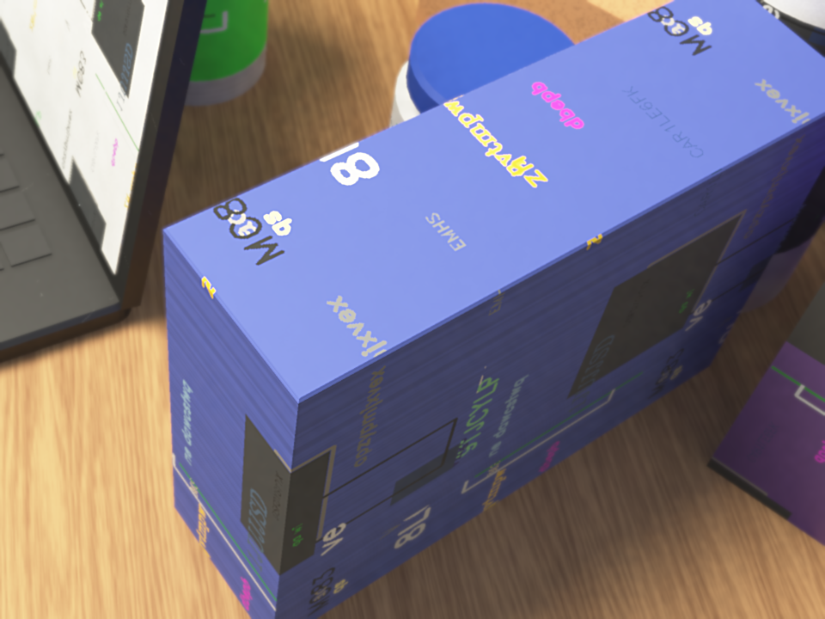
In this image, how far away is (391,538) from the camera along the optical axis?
1.383 ft

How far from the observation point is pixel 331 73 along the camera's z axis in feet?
1.948

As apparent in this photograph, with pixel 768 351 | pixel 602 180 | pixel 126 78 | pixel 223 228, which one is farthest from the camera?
pixel 768 351

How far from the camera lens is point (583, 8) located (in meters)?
0.557

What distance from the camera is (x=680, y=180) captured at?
1.189 feet

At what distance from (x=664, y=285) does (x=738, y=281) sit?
0.200ft

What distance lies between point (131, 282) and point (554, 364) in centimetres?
17.2

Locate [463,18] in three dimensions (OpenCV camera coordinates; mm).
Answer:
(18, -105, 456)

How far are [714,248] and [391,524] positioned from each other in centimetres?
13.9

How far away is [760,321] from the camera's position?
538 mm

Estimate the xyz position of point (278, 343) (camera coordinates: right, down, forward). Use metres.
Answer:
(-0.033, 0.008, 0.311)

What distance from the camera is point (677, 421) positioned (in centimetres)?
50.2

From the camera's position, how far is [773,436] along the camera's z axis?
457 mm

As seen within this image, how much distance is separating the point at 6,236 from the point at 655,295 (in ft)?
0.834

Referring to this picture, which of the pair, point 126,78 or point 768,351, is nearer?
point 126,78

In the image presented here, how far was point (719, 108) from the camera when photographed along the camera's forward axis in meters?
0.382

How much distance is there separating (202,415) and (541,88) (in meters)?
0.140

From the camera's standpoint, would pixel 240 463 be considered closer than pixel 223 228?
No

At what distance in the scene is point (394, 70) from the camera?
60.1 centimetres

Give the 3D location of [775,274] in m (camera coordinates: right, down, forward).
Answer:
(0.150, -0.014, 0.524)

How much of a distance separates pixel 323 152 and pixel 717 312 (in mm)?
192

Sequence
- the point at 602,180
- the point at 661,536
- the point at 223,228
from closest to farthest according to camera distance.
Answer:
1. the point at 223,228
2. the point at 602,180
3. the point at 661,536

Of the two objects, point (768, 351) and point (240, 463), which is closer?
point (240, 463)
